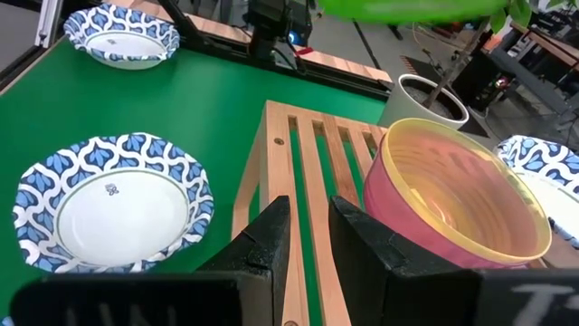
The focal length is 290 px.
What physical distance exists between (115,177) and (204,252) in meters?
0.145

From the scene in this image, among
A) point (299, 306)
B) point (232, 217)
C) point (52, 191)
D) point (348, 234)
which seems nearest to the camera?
point (348, 234)

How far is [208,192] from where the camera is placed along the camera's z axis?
337 mm

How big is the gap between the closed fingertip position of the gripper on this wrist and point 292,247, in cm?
7.6

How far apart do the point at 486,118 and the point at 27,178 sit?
3.923 metres

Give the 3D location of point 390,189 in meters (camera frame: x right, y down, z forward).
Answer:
(0.063, 0.016, 0.180)

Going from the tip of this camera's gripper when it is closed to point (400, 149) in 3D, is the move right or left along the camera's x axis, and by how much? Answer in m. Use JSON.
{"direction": "right", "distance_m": 0.079}

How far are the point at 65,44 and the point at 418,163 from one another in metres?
0.602

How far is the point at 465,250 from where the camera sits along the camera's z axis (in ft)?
0.521

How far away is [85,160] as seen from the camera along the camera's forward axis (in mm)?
332

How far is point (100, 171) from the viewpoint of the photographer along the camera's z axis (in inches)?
13.69

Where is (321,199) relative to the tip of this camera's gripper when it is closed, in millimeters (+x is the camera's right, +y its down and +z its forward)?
(14, 7, 104)

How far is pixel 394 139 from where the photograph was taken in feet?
0.721

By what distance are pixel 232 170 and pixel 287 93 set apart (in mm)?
268

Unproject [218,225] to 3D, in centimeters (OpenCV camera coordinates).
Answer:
(-8.5, 7.5, 36.1)

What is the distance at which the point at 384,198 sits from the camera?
0.187 metres

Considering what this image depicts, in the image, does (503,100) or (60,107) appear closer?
(60,107)

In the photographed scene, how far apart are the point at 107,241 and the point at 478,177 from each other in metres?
0.352

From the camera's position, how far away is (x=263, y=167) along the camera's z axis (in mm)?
230

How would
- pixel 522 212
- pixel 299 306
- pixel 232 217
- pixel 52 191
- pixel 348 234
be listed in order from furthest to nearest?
pixel 232 217
pixel 52 191
pixel 522 212
pixel 299 306
pixel 348 234

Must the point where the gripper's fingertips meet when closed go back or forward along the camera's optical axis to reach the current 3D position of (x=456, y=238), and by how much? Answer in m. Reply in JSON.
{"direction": "forward", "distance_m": 0.049}

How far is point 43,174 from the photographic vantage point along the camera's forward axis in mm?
292

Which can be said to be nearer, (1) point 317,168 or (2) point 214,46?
(1) point 317,168

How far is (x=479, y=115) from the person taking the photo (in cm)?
325.4

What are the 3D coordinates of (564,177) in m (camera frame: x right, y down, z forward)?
(0.298, 0.015, 0.314)

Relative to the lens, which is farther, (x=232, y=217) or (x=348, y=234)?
(x=232, y=217)

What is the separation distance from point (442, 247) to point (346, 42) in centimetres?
392.9
